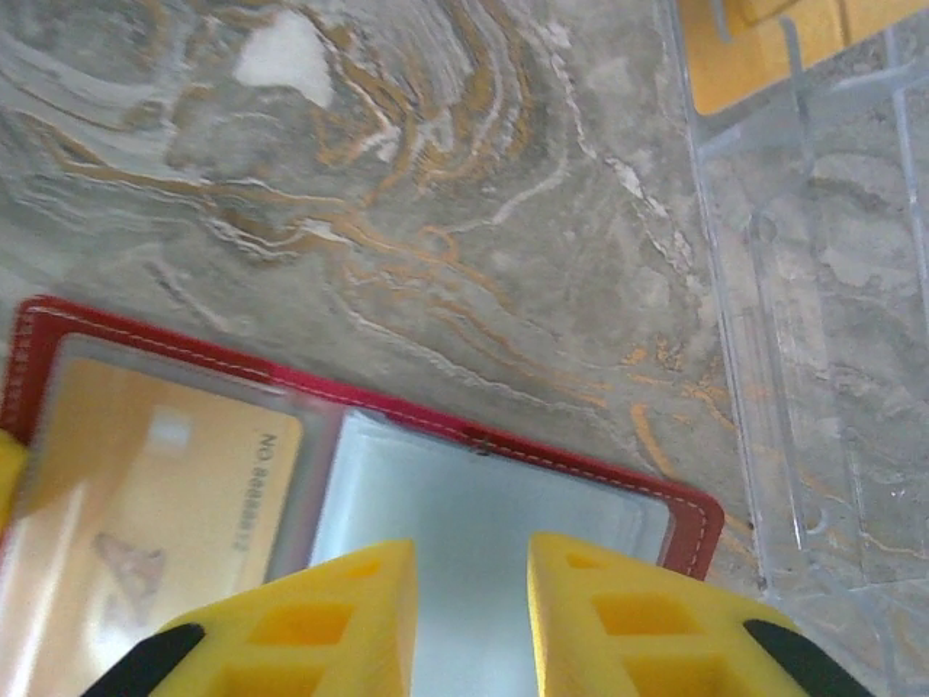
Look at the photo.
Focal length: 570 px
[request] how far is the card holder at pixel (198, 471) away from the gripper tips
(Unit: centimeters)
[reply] ~6.5 centimeters
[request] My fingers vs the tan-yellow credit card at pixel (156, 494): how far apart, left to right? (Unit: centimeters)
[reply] 6.7 centimeters to the left
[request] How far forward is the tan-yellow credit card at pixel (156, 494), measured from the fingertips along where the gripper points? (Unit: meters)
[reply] ~0.026 meters
